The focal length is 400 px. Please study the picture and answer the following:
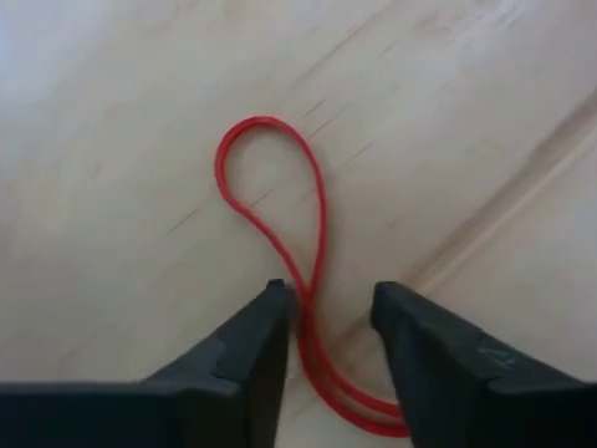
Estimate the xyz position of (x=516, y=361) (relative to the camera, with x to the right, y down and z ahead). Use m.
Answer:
(0.035, 0.022, 0.064)

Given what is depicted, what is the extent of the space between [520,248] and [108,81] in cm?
10.2

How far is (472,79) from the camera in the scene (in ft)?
0.280

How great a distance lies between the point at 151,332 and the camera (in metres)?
0.100

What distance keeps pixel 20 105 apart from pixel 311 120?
7.3 centimetres

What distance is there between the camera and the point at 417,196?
8.9 cm

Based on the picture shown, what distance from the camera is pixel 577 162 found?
8.4 cm

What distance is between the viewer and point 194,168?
0.311 ft

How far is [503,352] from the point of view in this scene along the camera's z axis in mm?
66

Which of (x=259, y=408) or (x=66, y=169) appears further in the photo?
(x=66, y=169)

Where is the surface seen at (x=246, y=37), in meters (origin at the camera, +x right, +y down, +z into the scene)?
(-0.012, -0.042, 0.091)

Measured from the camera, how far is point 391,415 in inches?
3.63

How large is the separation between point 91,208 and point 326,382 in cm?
7.1

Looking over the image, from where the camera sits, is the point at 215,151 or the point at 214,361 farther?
the point at 215,151

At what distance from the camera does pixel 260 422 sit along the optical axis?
2.68 inches
